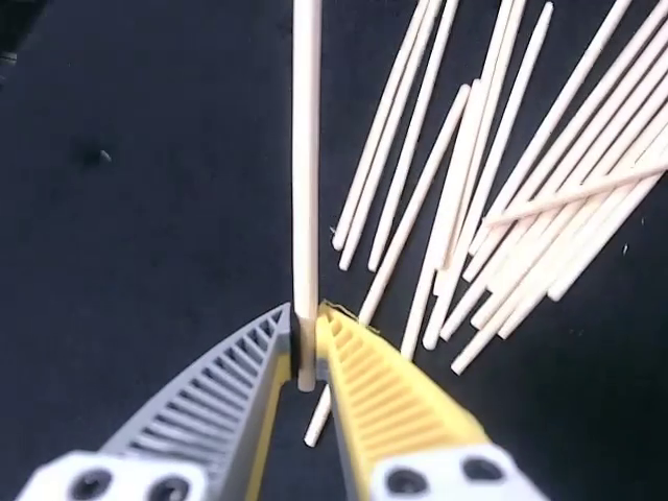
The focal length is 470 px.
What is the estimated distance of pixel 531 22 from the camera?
0.25 metres

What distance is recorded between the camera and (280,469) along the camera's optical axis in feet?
0.71

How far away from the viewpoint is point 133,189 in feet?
0.98

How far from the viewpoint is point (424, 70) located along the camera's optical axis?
10.36 inches

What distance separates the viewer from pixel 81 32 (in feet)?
1.20

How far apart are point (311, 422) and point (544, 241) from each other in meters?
0.13

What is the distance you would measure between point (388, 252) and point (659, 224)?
116 millimetres

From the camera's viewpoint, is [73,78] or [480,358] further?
[73,78]

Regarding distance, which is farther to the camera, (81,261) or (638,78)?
(81,261)

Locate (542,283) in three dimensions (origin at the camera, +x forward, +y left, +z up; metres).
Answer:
(0.209, -0.096, -0.017)

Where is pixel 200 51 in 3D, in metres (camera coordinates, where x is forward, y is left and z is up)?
(0.321, 0.082, 0.130)

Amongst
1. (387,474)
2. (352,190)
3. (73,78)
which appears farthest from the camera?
(73,78)

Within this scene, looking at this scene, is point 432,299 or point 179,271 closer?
point 432,299

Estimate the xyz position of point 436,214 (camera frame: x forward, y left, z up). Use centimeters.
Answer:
(23.3, -5.6, 1.5)

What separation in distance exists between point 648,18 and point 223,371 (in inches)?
10.49

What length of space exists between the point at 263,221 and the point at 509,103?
14.2 centimetres

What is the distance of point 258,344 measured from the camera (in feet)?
0.39

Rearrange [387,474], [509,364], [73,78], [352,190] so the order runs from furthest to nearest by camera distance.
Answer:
[73,78] > [352,190] > [509,364] > [387,474]

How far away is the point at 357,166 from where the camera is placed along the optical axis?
0.840ft

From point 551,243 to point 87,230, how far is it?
10.39 inches

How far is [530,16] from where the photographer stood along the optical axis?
25.5 centimetres

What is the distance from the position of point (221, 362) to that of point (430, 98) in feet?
0.66

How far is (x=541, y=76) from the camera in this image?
9.53 inches
